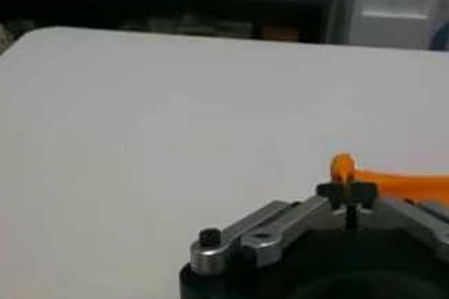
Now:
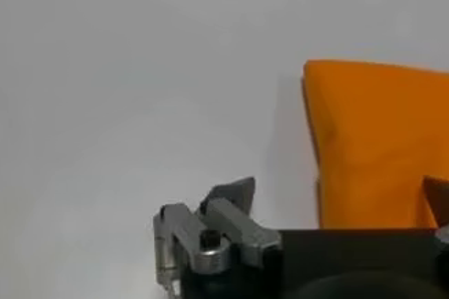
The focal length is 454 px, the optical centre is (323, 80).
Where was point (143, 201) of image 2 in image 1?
out of view
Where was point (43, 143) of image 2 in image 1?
out of view
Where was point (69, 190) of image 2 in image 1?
out of view
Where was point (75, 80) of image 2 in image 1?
out of view
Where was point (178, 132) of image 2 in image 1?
out of view
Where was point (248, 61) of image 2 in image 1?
out of view
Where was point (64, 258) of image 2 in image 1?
out of view
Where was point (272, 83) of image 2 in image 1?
out of view
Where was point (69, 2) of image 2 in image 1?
out of view
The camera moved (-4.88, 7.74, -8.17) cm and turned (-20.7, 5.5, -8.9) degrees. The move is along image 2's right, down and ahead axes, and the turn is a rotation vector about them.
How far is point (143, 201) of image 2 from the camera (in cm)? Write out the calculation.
In image 1: out of view, so can't triangulate
Depth ≈ 22.2 cm
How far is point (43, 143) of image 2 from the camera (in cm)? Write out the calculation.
In image 1: out of view, so can't triangulate
Depth ≈ 22.5 cm
